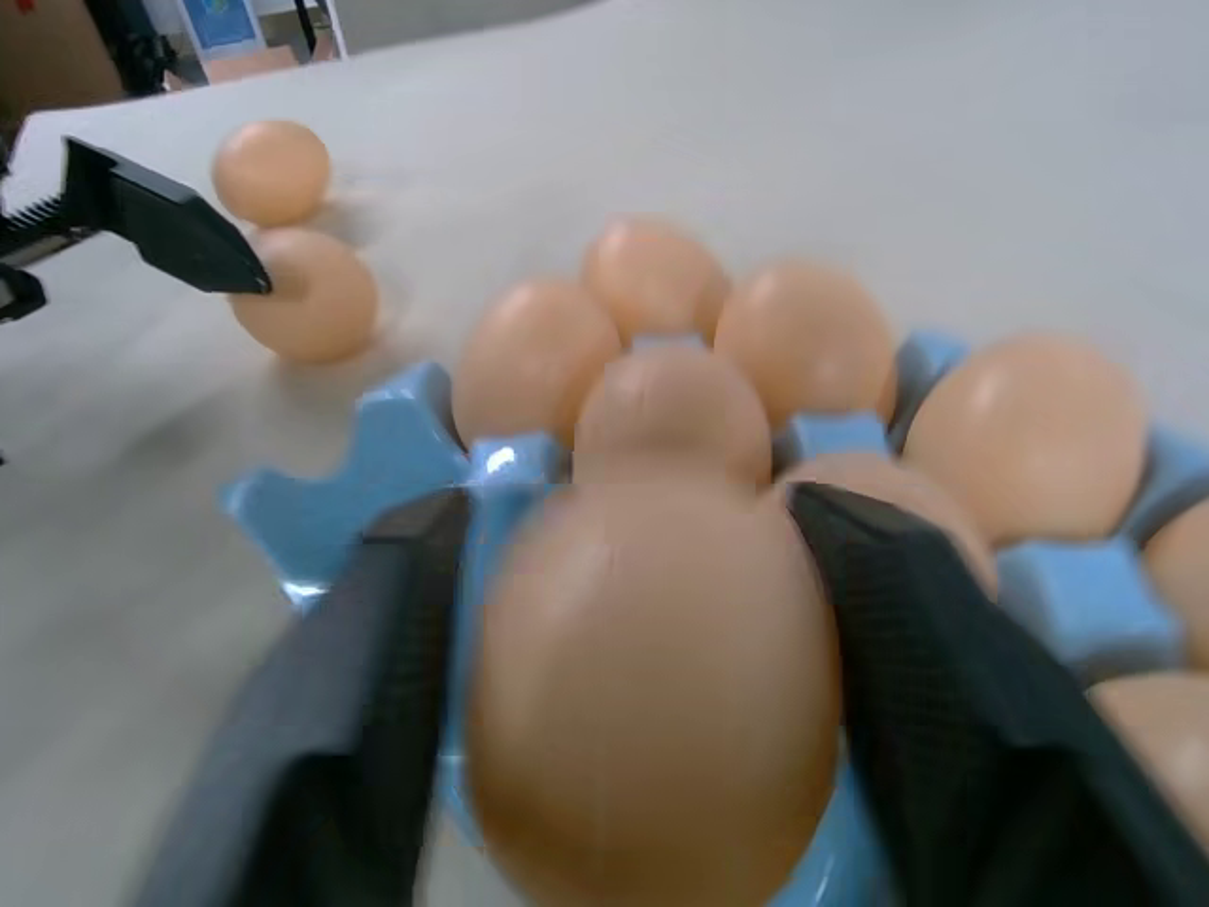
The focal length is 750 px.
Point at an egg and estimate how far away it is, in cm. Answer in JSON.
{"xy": [652, 732], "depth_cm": 7.1}
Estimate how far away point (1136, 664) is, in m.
0.118
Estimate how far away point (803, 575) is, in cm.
8.4
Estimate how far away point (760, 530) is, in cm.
8.5
